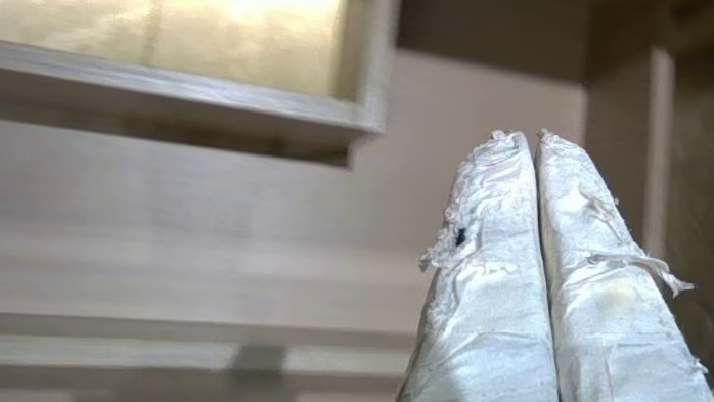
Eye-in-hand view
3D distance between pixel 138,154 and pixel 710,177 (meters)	0.456
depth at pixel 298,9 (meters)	0.579
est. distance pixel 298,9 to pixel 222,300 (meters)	0.248
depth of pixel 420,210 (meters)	0.580
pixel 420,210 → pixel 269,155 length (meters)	0.135
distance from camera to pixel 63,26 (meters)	0.542
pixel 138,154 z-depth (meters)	0.528
